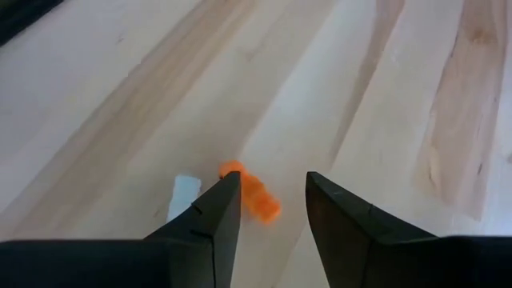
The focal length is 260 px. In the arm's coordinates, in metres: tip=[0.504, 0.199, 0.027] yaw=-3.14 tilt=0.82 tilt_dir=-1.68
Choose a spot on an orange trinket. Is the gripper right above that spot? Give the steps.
Orange trinket: at (255, 194)
Spot straight below the gripper: (270, 198)
Gap right in the picture ≈ -0.008 m
Gap up in the picture ≈ 0.001 m
Picture right, in the arm's axes = (cos(yaw), sin(yaw)) = (cos(-3.14), sin(-3.14)) = (-1.000, -0.002)
Picture up, in the arm's axes = (-sin(yaw), cos(yaw)) = (0.002, -1.000)
Move = gap right · picture right + gap up · picture up = -0.008 · (-1.000, -0.002) + 0.001 · (0.002, -1.000) = (0.008, -0.001) m
Goal = tip + move = (0.504, 0.199) + (0.008, -0.001) = (0.512, 0.198) m
Distance to move = √(0.008² + (-0.001)²) = 0.008 m
Lined up (within 0.02 m)? 0.008 < 0.02, so yes
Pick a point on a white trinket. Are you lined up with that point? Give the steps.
White trinket: at (184, 196)
Spot straight below the gripper: (270, 198)
Gap right in the picture ≈ -0.040 m
Gap up in the picture ≈ -0.004 m
Picture right, in the arm's axes = (cos(yaw), sin(yaw)) = (cos(-3.14), sin(-3.14)) = (-1.000, -0.002)
Picture up, in the arm's axes = (-sin(yaw), cos(yaw)) = (0.002, -1.000)
Move = gap right · picture right + gap up · picture up = -0.040 · (-1.000, -0.002) + (-0.004) · (0.002, -1.000) = (0.040, 0.004) m
Goal = tip + move = (0.504, 0.199) + (0.040, 0.004) = (0.544, 0.203) m
Distance to move = √(0.040² + 0.004²) = 0.040 m
Lined up (within 0.02 m)? 0.040 ≥ 0.02, so no
